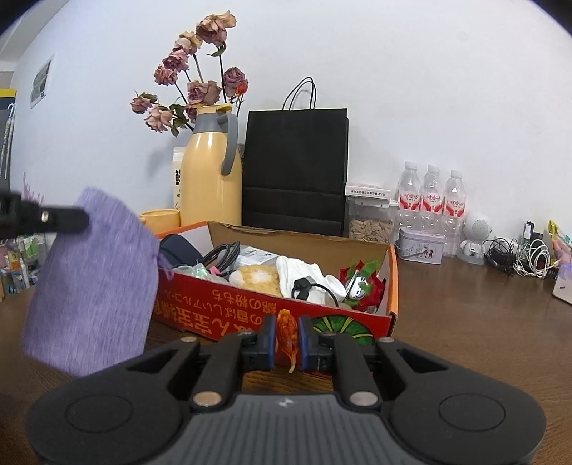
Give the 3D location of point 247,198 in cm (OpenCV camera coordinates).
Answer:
(-10.1, -14.9, 65.1)

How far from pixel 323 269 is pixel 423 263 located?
276mm

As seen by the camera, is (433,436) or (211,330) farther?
(211,330)

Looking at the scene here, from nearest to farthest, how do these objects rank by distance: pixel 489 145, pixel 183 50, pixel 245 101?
pixel 183 50
pixel 489 145
pixel 245 101

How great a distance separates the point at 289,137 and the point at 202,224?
30.3 centimetres

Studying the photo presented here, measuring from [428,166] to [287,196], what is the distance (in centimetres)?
37.8

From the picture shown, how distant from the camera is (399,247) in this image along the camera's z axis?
0.570m

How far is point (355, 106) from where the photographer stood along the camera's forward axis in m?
0.613

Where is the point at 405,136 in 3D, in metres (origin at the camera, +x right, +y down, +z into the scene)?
(0.311, -0.322, 0.600)

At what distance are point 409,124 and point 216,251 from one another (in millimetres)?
582

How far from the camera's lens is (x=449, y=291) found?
0.393 metres

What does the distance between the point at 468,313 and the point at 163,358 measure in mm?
391

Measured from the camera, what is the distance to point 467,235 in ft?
1.907

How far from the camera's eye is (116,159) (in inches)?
34.45

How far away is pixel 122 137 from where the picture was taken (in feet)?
2.760

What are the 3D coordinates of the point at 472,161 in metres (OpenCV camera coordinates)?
(0.504, -0.264, 0.558)

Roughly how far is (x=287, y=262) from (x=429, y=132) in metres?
0.588

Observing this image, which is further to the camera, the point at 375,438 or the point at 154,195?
the point at 154,195

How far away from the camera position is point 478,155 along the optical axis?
0.547 meters

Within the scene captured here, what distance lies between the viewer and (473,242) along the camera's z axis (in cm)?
57.5

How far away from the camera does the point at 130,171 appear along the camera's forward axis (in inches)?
34.22

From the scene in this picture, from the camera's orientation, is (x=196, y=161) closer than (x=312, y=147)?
Yes

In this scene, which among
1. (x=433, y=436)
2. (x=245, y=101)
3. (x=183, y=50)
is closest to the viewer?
(x=433, y=436)
